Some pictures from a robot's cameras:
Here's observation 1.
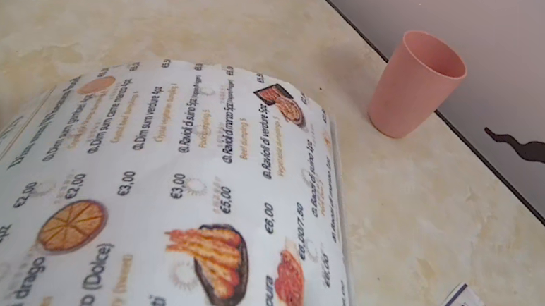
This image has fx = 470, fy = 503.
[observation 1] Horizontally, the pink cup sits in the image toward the right.
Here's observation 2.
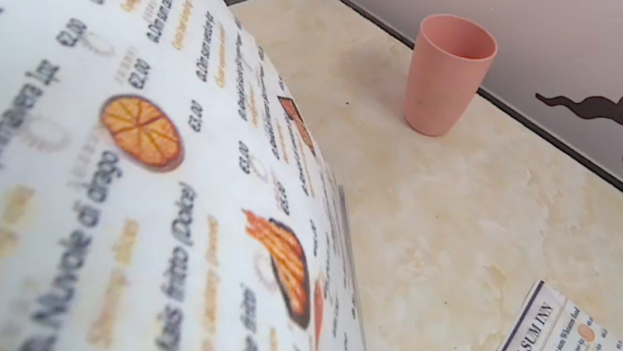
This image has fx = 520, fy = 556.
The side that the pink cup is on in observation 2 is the right.
